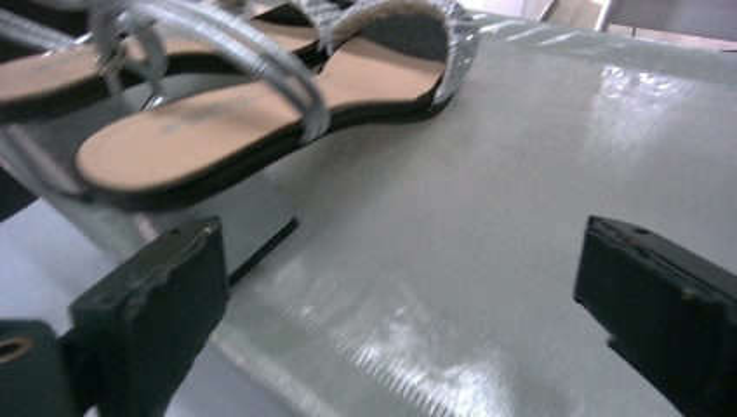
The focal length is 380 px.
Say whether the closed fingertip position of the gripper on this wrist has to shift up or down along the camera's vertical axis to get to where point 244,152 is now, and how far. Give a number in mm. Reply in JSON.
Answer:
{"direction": "up", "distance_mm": 25}

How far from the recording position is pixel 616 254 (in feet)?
0.247

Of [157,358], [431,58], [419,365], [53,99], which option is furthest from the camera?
[431,58]

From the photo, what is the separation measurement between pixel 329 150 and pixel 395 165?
0.038m

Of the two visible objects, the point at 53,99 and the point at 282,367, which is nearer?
the point at 282,367

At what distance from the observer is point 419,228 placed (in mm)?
161

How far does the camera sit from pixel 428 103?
201mm

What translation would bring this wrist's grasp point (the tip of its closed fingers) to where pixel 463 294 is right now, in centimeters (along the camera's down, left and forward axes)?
(2.5, -2.6, 2.7)

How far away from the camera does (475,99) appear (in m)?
0.213

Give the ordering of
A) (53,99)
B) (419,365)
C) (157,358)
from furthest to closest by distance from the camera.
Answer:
(53,99) → (419,365) → (157,358)

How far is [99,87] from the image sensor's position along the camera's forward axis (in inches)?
7.29

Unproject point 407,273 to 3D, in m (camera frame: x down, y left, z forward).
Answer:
(0.026, -0.015, 0.148)

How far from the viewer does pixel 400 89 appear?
0.209 m

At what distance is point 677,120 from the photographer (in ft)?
0.605

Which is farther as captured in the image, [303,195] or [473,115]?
[473,115]

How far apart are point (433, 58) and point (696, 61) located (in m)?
0.143

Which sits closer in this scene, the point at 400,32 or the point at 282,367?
the point at 282,367

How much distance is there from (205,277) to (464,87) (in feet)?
0.625

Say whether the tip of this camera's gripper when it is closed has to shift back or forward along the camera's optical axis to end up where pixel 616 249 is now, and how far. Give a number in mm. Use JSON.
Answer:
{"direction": "back", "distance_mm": 37}

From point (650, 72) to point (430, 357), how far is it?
0.204m

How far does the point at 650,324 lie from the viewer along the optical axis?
0.228ft

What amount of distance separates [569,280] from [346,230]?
89 millimetres

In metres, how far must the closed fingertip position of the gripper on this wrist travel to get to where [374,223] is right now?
0.053

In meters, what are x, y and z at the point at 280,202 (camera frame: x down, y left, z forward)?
(-0.002, 0.038, 0.164)

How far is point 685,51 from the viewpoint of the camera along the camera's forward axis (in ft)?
0.693

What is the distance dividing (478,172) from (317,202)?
0.253ft

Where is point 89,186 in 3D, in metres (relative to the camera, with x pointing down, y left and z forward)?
(-0.007, 0.086, 0.116)
